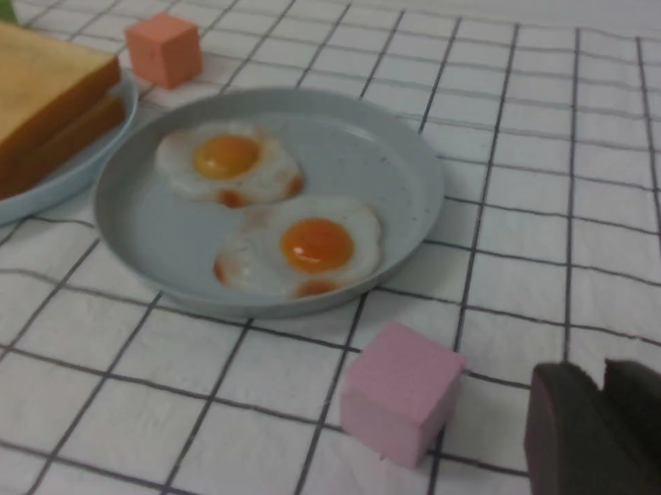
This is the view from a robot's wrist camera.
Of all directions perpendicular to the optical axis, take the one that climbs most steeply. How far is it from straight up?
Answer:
roughly 44 degrees
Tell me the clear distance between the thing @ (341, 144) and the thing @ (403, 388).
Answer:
roughly 4.1 centimetres
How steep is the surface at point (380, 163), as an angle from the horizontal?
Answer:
roughly 1 degree
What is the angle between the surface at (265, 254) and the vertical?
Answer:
roughly 82 degrees
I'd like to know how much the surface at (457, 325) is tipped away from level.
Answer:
roughly 0 degrees
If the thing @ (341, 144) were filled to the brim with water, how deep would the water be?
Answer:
roughly 1.4 centimetres
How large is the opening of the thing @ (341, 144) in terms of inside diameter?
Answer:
roughly 17.8 centimetres
